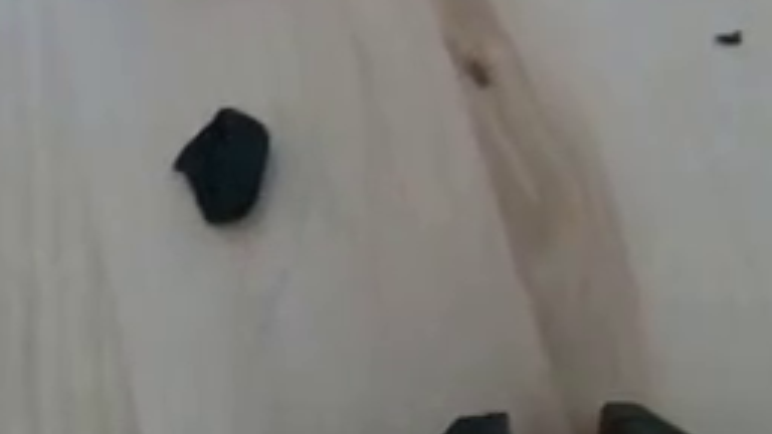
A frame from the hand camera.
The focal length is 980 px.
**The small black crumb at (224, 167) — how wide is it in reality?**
It measures about 1.1 centimetres.

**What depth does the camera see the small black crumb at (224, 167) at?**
I'd estimate 10.4 centimetres.

